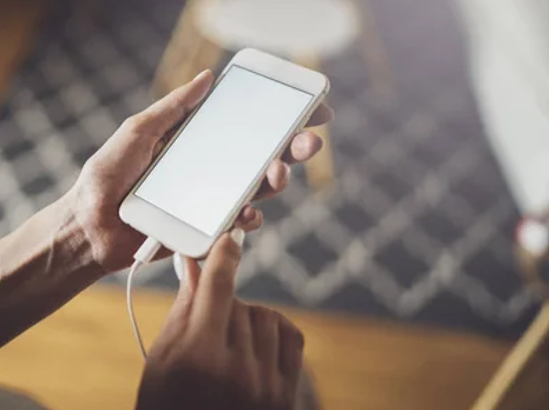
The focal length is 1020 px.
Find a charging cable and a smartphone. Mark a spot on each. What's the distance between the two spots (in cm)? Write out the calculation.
Charging cable: pixel (134, 268), depth ≈ 63.0 cm
Smartphone: pixel (221, 151), depth ≈ 61.8 cm
Gap in the image plane ≈ 8.9 cm
Depth gap = 63.0 - 61.8 = 1.2 cm
Distance = sqrt(gap in the image plane^2 + depth gap^2) = sqrt(8.9^2 + 1.2^2) = 9.0 cm
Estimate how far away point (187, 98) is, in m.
0.629
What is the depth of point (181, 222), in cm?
61.0
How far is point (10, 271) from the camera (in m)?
0.599
